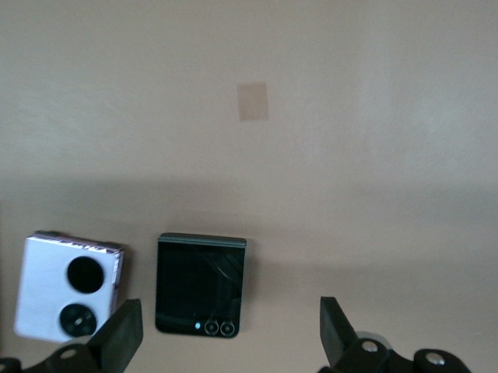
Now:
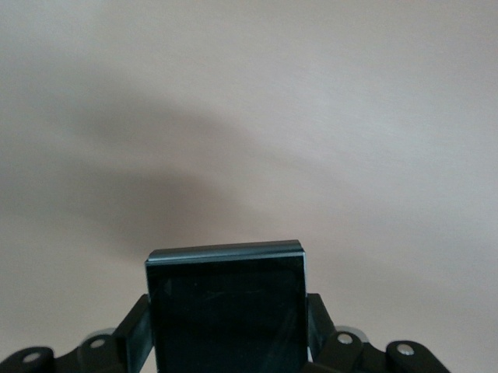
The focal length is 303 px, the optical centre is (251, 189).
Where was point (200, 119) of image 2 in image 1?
[482, 185]
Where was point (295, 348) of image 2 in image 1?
moved
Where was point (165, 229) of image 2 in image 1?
[474, 312]
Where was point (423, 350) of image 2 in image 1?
on the gripper
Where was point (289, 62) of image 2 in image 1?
out of view
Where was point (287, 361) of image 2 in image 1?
moved
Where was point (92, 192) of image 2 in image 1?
[390, 297]
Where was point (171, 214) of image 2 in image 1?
[477, 294]
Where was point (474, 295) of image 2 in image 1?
out of view
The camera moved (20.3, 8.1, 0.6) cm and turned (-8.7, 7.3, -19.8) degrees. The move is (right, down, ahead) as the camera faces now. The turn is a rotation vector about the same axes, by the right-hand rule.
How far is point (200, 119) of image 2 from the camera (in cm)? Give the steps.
In image 1: (482, 185)
Lens distortion: small
Corrected for the turn = (482, 185) rotated by (8.7, -7.3, 19.8) degrees = (422, 208)
Disparity in x = 422 - 200 = 222 px
Pixels from centre = 422 - 251 = 171 px
Depth = (focal length * move right - pixels from centre * move ahead) / disparity = (303 * 20.3 - 171 * 0.6) / 222 = (6150.9 - 102.6) / 222 = 6048.3 / 222 = 27.2 cm
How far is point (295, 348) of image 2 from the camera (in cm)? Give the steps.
In image 1: it moved, so can't triangulate
Depth by eye ~ 13.7 cm
